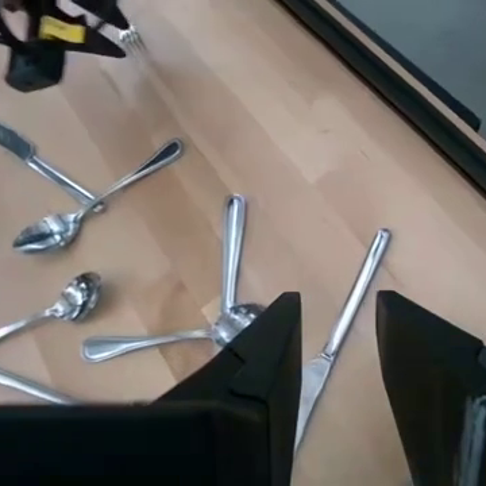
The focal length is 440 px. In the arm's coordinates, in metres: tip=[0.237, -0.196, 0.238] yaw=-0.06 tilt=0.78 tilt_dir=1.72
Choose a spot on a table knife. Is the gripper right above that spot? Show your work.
Table knife: at (338, 324)
Going straight down, the gripper lands at: (374, 388)
Error right in the image: about -0.025 m
Error up in the image: about 0.048 m
Image right, in the arm's axes = (cos(yaw), sin(yaw)) = (cos(-0.06), sin(-0.06)) = (0.998, -0.060)
Image up, in the arm's axes = (-sin(yaw), cos(yaw)) = (0.060, 0.998)
Move = error right * image right + error up * image up = -0.025 * (0.998, -0.060) + 0.048 * (0.060, 0.998) = (-0.022, 0.049) m
New position = tip + move = (0.237, -0.196) + (-0.022, 0.049) = (0.215, -0.147) m
Length of the move = sqrt((-0.022)^2 + 0.049^2) = 0.054 m
Lined up (within 0.02 m)? 0.054 >= 0.02, so no
